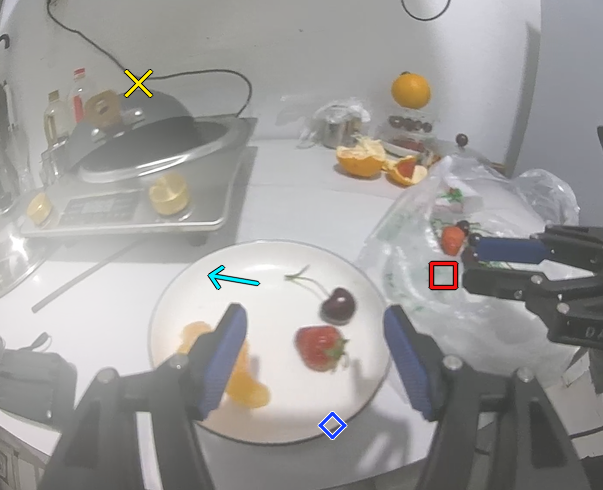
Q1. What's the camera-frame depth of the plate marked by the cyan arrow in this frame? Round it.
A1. ~0.23 meters.

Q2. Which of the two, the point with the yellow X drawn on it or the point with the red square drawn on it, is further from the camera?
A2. The point with the yellow X drawn on it.

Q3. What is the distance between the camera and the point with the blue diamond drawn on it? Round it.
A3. ~0.13 meters.

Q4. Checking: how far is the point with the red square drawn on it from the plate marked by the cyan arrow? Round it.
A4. ~0.25 meters.

